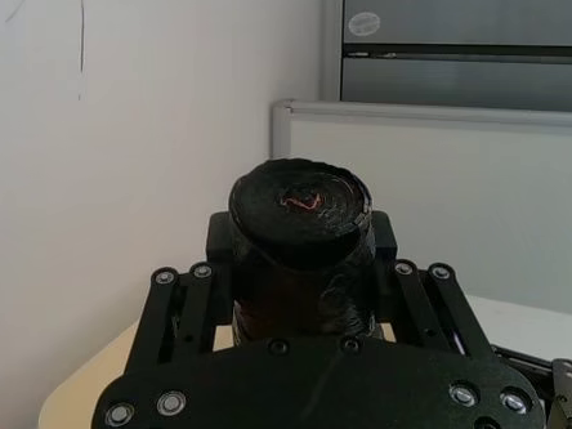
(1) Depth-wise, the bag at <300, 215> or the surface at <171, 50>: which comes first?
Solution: The bag at <300, 215>.
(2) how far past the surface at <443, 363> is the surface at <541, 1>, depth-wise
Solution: 90.3 centimetres.
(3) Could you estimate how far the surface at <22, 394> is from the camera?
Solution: 44.6 centimetres.
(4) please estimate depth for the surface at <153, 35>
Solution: 54.9 centimetres.
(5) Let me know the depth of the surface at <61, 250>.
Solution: 46.7 centimetres.
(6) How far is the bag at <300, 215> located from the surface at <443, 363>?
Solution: 6.2 centimetres.
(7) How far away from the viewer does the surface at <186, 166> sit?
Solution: 65.1 centimetres.
